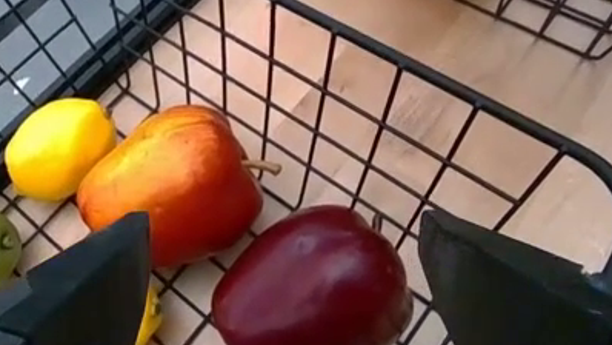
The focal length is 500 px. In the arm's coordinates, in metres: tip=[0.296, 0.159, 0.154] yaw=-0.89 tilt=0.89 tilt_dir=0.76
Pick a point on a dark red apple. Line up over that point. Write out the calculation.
Dark red apple: at (312, 299)
Spot straight below the gripper: (292, 335)
Offset right in the image ≈ 0.009 m
Offset up in the image ≈ 0.012 m
Image right, in the arm's axes = (cos(yaw), sin(yaw)) = (cos(-0.89), sin(-0.89)) = (0.629, -0.777)
Image up, in the arm's axes = (-sin(yaw), cos(yaw)) = (0.777, 0.629)
Move = offset right * image right + offset up * image up = 0.009 * (0.629, -0.777) + 0.012 * (0.777, 0.629) = (0.015, 0.001) m
New position = tip + move = (0.296, 0.159) + (0.015, 0.001) = (0.311, 0.160) m
Length of the move = sqrt(0.015^2 + 0.001^2) = 0.015 m
Lined up to begin with (within 0.02 m)? 0.015 < 0.02, so yes
